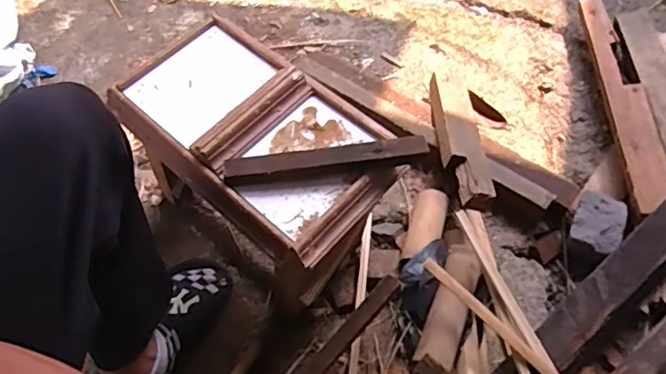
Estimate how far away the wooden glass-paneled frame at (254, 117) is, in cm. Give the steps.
Edge pixels: (111, 87), (323, 287)
Physical span ~ 38.4 cm
Span in the image = sqrt((323 - 111)**2 + (287 - 87)**2) = 291 px
Focal length ~ 550 px
Distance from the camera = focal length * physical span / span in the image = 550 * 38.4 / 291 = 72.6 cm
